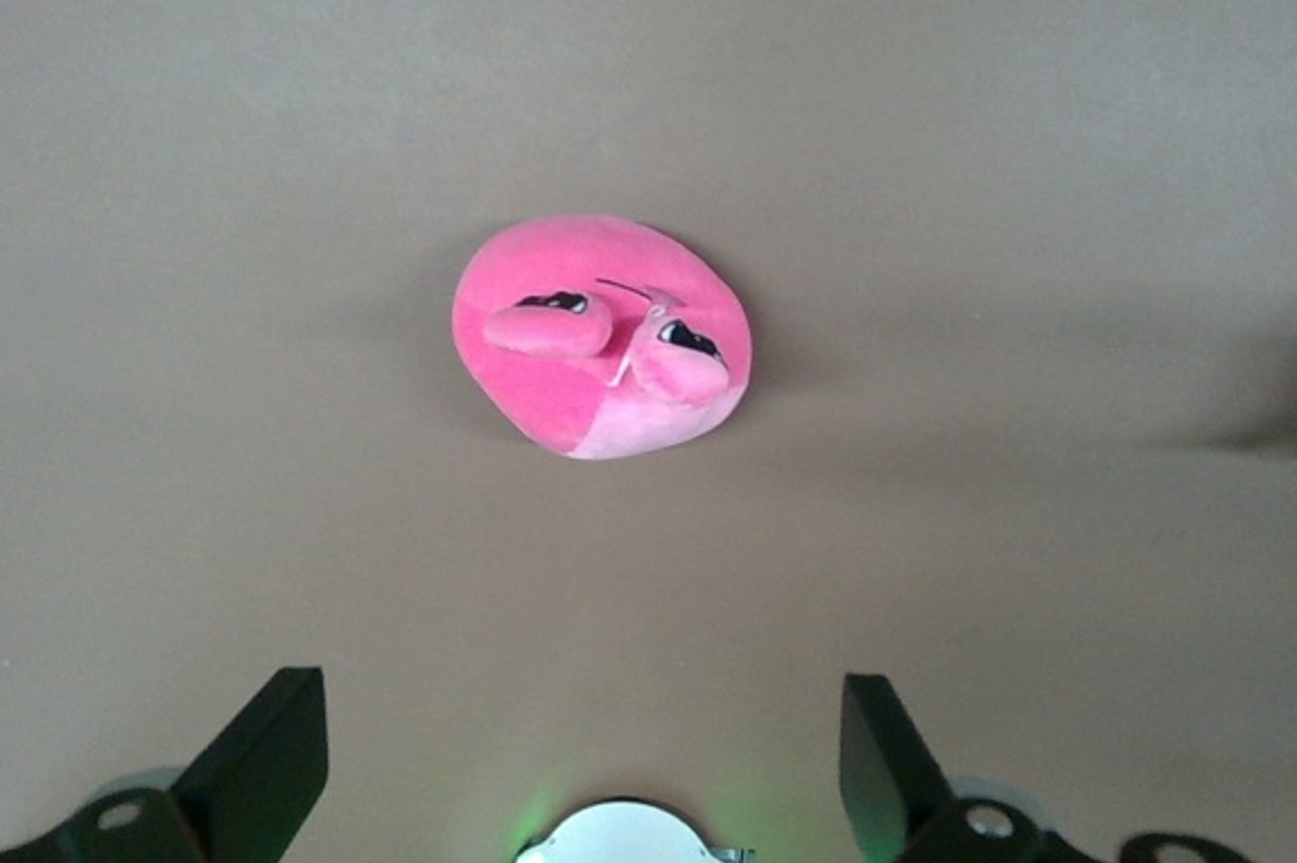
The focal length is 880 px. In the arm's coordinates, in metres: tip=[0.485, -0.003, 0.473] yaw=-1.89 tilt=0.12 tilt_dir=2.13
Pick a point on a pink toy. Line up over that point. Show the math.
Pink toy: pixel (595, 330)
Spot straight below the gripper: (666, 401)
Offset right in the picture ≈ -0.033 m
Offset up in the picture ≈ 0.046 m
Picture right, in the arm's axes = (cos(yaw), sin(yaw)) = (cos(-1.89), sin(-1.89)) = (-0.314, -0.949)
Picture up, in the arm's axes = (-sin(yaw), cos(yaw)) = (0.949, -0.314)
Move = offset right · picture right + offset up · picture up = -0.033 · (-0.314, -0.949) + 0.046 · (0.949, -0.314) = (0.054, 0.017) m
New position = tip + move = (0.485, -0.003) + (0.054, 0.017) = (0.539, 0.014) m
Length of the move = √(0.054² + 0.017²) = 0.057 m
Lined up before the move (within 0.02 m)? 0.057 ≥ 0.02, so no
